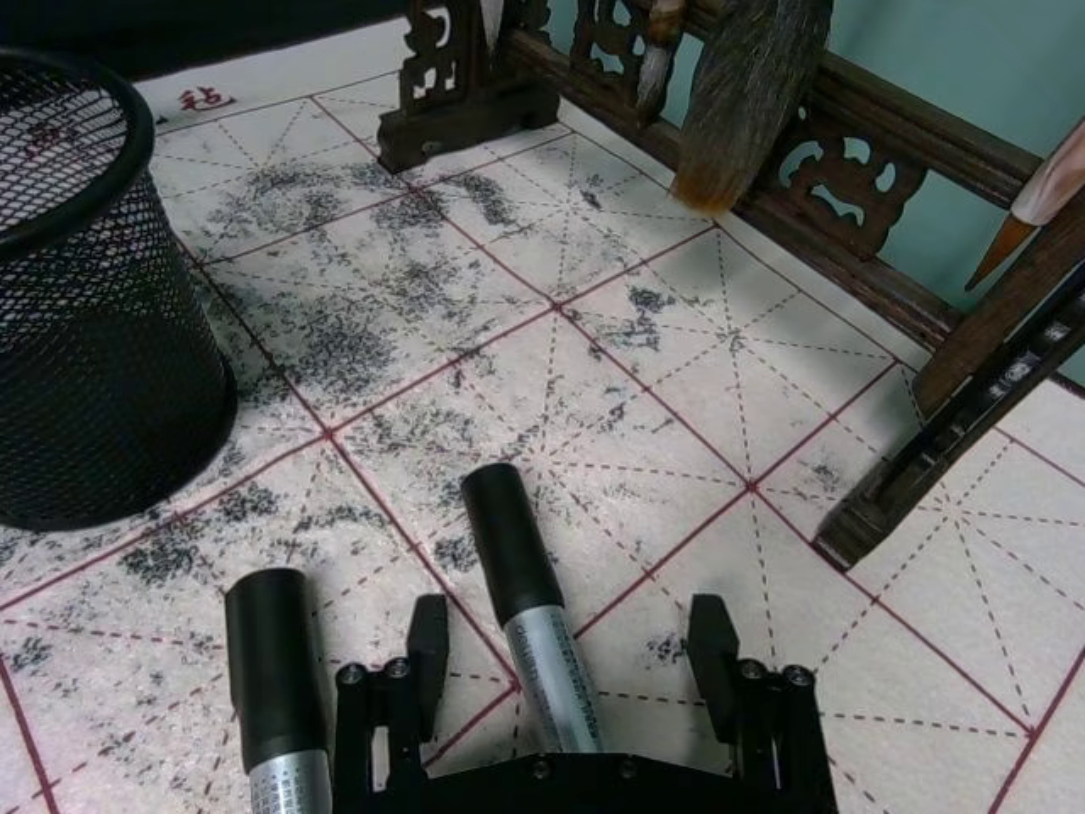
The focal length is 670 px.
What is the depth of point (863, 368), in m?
0.267
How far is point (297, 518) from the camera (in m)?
0.202
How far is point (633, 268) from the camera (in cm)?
29.0
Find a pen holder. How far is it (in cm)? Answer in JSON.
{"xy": [83, 307], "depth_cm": 15.0}
